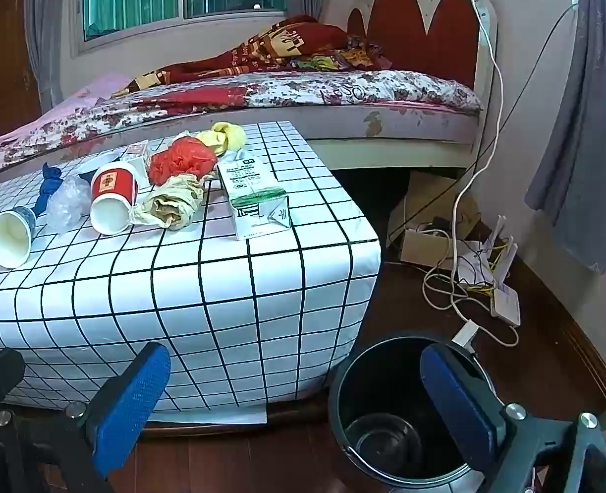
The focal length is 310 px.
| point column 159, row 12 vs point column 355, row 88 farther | Point column 159, row 12. |
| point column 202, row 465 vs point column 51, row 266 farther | Point column 202, row 465. |
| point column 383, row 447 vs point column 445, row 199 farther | Point column 445, row 199. |
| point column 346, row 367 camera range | 38.8cm. |
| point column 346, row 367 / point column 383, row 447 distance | 25.2cm. |
